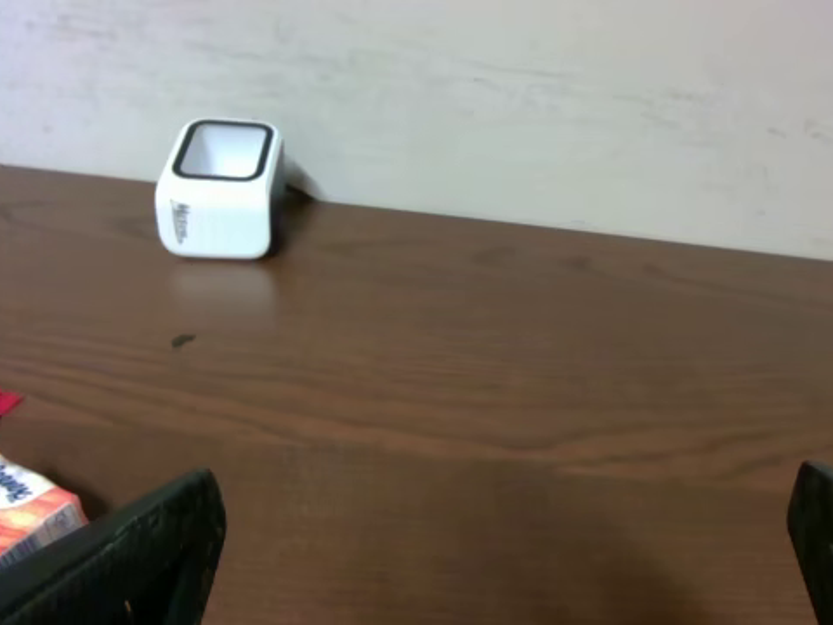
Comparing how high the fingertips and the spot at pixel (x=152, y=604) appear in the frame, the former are higher.
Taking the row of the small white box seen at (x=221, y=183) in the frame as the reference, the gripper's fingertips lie below it.
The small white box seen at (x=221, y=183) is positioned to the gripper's left.
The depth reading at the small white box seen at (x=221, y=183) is 451 millimeters.
